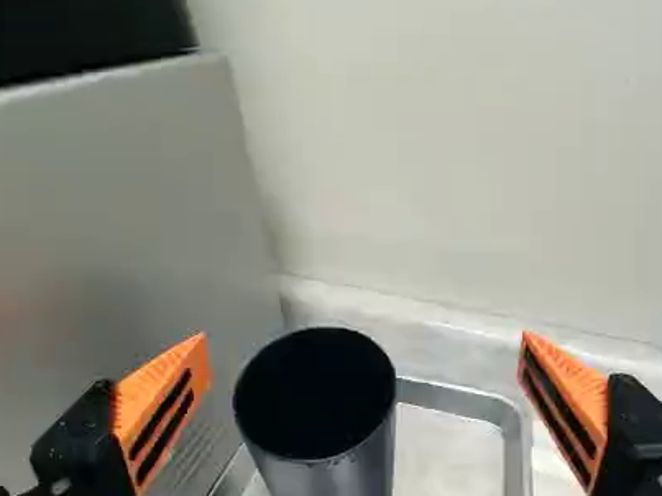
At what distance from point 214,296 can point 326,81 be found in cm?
18.4

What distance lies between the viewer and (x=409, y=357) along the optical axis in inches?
14.97

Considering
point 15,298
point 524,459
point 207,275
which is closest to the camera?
point 15,298

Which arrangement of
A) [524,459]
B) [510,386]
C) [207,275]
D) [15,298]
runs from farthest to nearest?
[510,386] > [524,459] > [207,275] > [15,298]

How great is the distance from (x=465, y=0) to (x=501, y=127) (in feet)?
0.28

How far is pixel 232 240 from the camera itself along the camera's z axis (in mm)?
290

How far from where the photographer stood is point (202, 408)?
11.32 inches

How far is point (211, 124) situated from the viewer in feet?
0.84

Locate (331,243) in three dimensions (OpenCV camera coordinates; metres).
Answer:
(0.001, -0.004, 0.389)

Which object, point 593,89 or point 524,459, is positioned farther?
point 524,459

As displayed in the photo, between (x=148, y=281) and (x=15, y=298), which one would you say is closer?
(x=15, y=298)

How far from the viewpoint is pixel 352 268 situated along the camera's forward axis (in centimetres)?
39.4

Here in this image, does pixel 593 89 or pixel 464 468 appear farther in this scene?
pixel 464 468

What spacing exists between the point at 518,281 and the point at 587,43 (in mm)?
181

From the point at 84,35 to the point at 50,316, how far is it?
13.0cm

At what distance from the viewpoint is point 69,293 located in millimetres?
191

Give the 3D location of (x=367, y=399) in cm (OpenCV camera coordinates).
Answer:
(2.4, 9.7, 24.9)

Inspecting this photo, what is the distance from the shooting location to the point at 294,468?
0.601 feet

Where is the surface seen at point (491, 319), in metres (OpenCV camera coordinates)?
(0.146, 0.065, 0.346)

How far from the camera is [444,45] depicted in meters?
0.26

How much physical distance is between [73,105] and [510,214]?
0.28 m

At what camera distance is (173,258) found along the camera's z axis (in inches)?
9.53

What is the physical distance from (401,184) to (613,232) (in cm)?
16.3
